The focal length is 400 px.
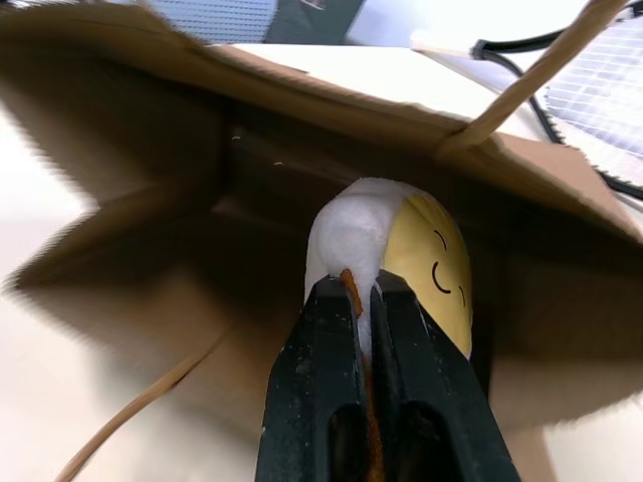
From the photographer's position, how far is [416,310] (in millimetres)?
72

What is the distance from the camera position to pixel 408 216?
10.9 centimetres

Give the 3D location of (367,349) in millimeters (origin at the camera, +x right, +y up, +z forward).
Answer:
(10, -21, 76)

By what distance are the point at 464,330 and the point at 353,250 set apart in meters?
0.053

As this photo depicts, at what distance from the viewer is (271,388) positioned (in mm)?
62

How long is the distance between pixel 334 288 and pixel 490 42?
1.727 feet

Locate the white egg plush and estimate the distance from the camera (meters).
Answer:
[402, 247], 0.103 meters

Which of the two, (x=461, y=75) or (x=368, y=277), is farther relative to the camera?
(x=461, y=75)

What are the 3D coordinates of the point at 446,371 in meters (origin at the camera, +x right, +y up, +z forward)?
(0.021, -0.021, 0.063)

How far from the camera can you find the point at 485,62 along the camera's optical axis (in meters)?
0.539

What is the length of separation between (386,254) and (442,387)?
4.2 centimetres

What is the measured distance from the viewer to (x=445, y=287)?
0.115m

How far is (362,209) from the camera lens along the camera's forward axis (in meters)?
0.100

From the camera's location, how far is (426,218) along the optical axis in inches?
4.62

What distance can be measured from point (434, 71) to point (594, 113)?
21.6 centimetres

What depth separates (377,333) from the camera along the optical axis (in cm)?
7.3
